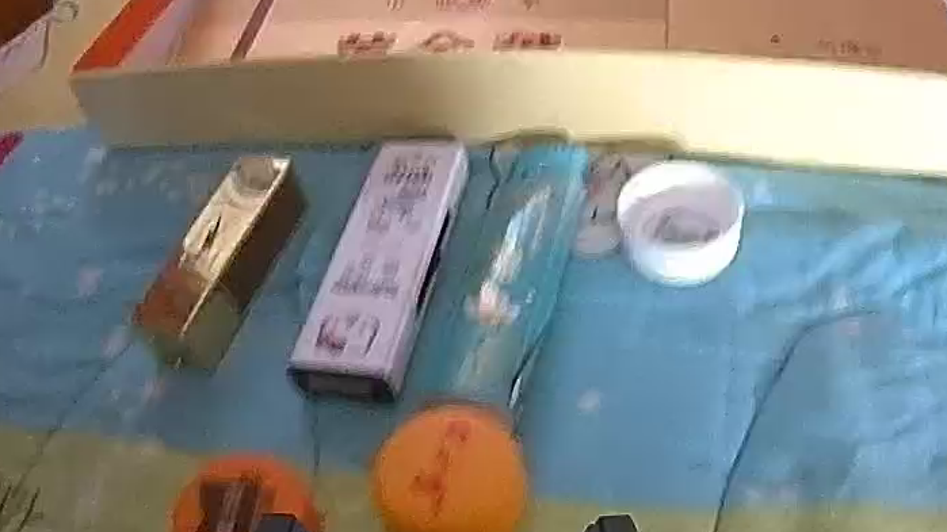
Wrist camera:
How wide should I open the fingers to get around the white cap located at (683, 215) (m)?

0.030 m

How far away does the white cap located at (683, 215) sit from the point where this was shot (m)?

0.196 m

